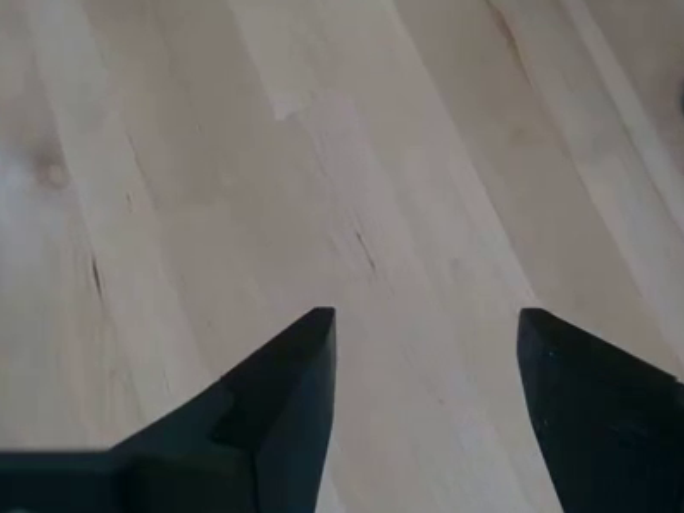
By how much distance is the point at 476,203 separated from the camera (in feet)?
0.999

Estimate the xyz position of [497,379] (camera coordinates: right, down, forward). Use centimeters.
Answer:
(8.2, 6.5, 29.3)

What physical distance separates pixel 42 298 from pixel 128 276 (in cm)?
6.4

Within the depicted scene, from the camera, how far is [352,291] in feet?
1.039

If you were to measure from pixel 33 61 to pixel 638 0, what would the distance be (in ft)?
1.282

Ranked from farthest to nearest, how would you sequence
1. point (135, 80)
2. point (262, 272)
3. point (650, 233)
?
1. point (135, 80)
2. point (262, 272)
3. point (650, 233)

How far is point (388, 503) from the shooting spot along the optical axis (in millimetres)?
300

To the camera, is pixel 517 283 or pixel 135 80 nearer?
pixel 517 283

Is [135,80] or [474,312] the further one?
[135,80]

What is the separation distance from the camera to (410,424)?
302 mm

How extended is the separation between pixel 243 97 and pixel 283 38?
0.145ft

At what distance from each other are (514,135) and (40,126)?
1.023 feet

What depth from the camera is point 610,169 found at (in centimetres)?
28.9

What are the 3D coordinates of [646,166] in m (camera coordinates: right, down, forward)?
(0.161, -0.048, 0.285)

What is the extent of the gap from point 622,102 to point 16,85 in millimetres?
394

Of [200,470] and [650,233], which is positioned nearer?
[200,470]

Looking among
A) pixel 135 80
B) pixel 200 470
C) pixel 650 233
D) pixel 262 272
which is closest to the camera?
pixel 200 470

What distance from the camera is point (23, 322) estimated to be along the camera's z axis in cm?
36.8

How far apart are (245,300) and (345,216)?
0.254 ft

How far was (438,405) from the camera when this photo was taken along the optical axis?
29.9 cm

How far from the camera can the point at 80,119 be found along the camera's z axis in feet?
1.228

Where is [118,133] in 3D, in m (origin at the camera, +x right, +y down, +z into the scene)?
(-0.146, -0.081, 0.366)

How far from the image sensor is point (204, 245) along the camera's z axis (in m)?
0.342
